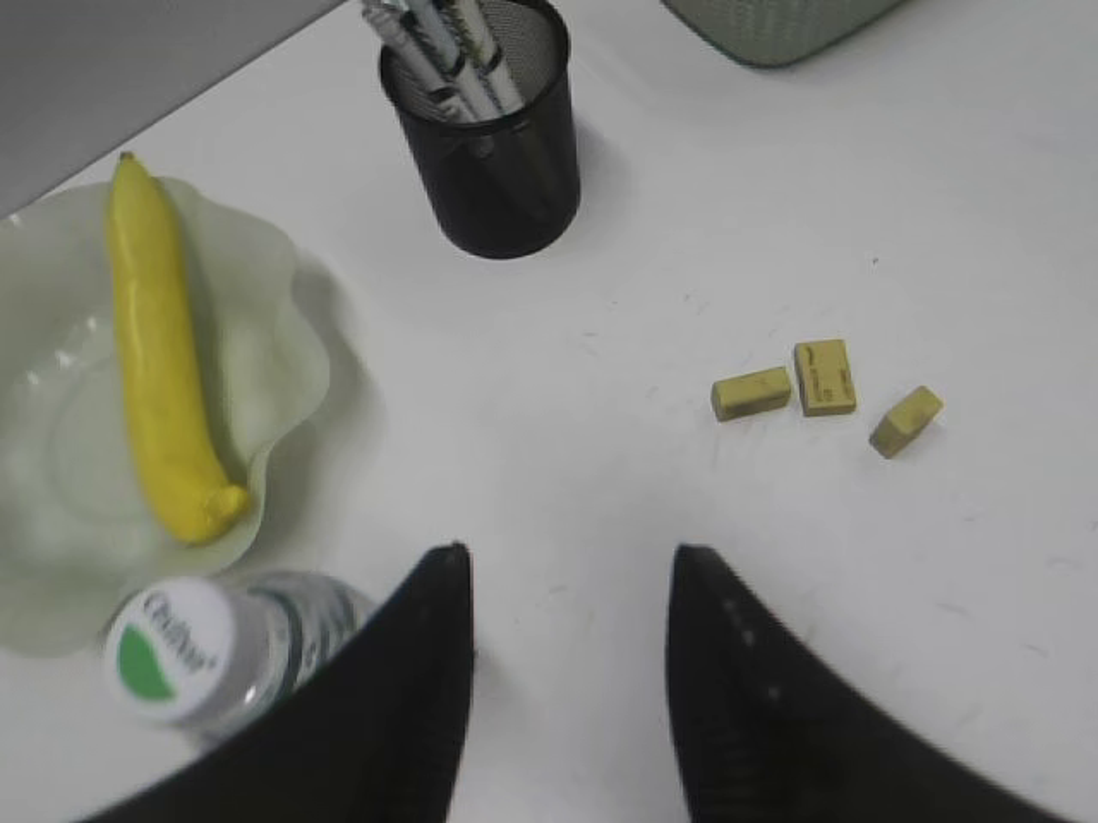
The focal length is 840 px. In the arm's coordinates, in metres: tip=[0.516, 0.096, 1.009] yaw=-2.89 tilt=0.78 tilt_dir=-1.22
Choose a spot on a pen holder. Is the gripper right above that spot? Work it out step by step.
Pen holder: at (501, 179)
Spot straight below the gripper: (613, 704)
Gap right in the image ≈ -0.044 m
Gap up in the image ≈ 0.216 m
Image right, in the arm's axes = (cos(yaw), sin(yaw)) = (cos(-2.89), sin(-2.89)) = (-0.969, -0.249)
Image up, in the arm's axes = (-sin(yaw), cos(yaw)) = (0.249, -0.969)
Move = gap right × image right + gap up × image up = -0.044 × (-0.969, -0.249) + 0.216 × (0.249, -0.969) = (0.096, -0.198) m
Target = tip + move = (0.516, 0.096) + (0.096, -0.198) = (0.612, -0.102) m
Distance to move = √(0.096² + (-0.198)²) = 0.220 m
Lined up (within 0.02 m)? 0.220 ≥ 0.02, so no
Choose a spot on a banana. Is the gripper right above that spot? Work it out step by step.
Banana: at (189, 489)
Spot straight below the gripper: (613, 704)
Gap right in the image ≈ -0.169 m
Gap up in the image ≈ 0.078 m
Image right, in the arm's axes = (cos(yaw), sin(yaw)) = (cos(-2.89), sin(-2.89)) = (-0.969, -0.249)
Image up, in the arm's axes = (-sin(yaw), cos(yaw)) = (0.249, -0.969)
Move = gap right × image right + gap up × image up = -0.169 × (-0.969, -0.249) + 0.078 × (0.249, -0.969) = (0.183, -0.034) m
Target = tip + move = (0.516, 0.096) + (0.183, -0.034) = (0.699, 0.062) m
Distance to move = √(0.183² + (-0.034)²) = 0.186 m
Lined up (within 0.02 m)? 0.186 ≥ 0.02, so no
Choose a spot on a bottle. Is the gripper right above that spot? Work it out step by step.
Bottle: at (203, 652)
Spot straight below the gripper: (613, 704)
Gap right in the image ≈ -0.086 m
Gap up in the image ≈ 0.003 m
Image right, in the arm's axes = (cos(yaw), sin(yaw)) = (cos(-2.89), sin(-2.89)) = (-0.969, -0.249)
Image up, in the arm's axes = (-sin(yaw), cos(yaw)) = (0.249, -0.969)
Move = gap right × image right + gap up × image up = -0.086 × (-0.969, -0.249) + 0.003 × (0.249, -0.969) = (0.084, 0.019) m
Target = tip + move = (0.516, 0.096) + (0.084, 0.019) = (0.600, 0.115) m
Distance to move = √(0.084² + 0.019²) = 0.086 m
Lined up (within 0.02 m)? 0.086 ≥ 0.02, so no
